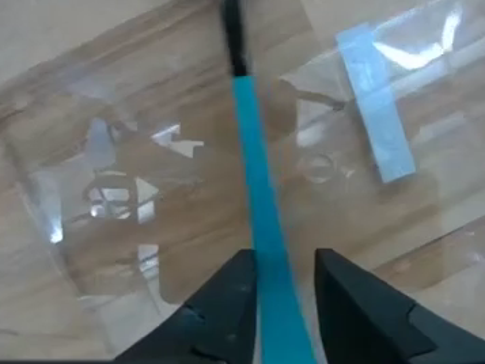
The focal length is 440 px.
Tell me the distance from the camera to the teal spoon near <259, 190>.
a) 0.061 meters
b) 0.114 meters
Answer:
b) 0.114 meters
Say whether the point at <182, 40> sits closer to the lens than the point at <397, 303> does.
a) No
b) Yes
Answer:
a) No
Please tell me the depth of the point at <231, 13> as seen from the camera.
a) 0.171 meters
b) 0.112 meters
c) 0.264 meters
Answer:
b) 0.112 meters
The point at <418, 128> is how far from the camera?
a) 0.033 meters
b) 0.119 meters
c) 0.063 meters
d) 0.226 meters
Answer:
b) 0.119 meters
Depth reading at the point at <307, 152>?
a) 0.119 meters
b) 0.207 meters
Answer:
a) 0.119 meters
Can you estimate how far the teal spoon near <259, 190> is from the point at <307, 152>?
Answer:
0.017 meters
